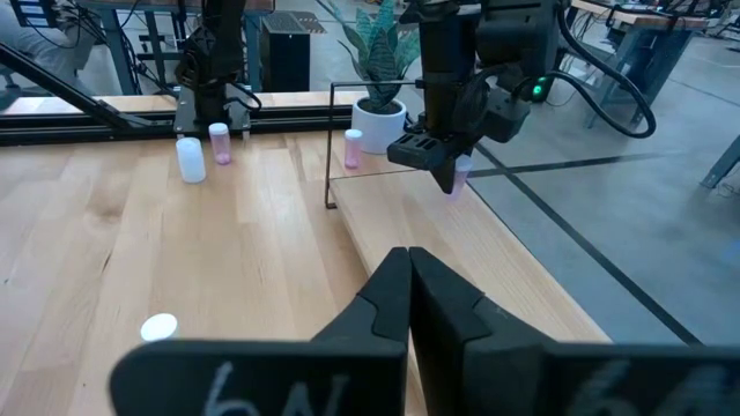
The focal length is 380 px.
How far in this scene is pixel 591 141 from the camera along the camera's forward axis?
118.33 inches

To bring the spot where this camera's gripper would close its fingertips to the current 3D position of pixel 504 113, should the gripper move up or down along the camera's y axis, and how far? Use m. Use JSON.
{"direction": "up", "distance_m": 0.112}

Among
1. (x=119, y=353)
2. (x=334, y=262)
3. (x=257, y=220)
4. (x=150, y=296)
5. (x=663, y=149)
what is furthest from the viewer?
(x=663, y=149)

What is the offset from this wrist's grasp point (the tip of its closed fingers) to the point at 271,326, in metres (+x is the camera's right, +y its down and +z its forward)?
(-0.109, 0.108, 0.271)

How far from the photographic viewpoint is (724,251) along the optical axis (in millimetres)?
2029

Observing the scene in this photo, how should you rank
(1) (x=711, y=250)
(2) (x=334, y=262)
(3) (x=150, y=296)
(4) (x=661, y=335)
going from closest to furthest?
(3) (x=150, y=296) < (2) (x=334, y=262) < (4) (x=661, y=335) < (1) (x=711, y=250)

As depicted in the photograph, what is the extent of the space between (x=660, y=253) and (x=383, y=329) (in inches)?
97.00

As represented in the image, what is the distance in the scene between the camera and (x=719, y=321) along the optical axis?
1617 mm

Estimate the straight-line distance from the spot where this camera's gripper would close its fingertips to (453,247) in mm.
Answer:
343

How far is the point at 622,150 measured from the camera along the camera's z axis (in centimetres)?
292.9

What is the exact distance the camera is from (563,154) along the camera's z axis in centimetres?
275.6

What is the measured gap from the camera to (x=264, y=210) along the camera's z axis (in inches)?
20.70

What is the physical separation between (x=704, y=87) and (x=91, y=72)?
6.01 m

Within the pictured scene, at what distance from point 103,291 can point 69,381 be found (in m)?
0.10

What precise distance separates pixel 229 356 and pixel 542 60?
1.259 ft

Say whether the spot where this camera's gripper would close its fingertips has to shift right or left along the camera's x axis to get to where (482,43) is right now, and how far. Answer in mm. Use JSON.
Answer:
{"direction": "right", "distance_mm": 98}

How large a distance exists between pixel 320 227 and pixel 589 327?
0.33 m

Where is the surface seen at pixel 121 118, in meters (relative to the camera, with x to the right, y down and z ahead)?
(-0.413, -0.142, 0.620)

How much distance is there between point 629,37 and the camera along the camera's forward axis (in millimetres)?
3095

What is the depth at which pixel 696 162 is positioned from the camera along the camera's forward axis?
114.19 inches

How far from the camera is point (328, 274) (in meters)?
0.44

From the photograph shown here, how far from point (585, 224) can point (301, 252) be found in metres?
2.08

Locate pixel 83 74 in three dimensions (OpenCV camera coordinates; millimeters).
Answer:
(-2007, -908, 2605)

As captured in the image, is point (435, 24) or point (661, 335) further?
point (661, 335)

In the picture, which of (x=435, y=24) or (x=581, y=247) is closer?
(x=435, y=24)

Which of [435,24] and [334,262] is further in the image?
[334,262]

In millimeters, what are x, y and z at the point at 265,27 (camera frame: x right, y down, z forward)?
(-771, -1327, 2798)
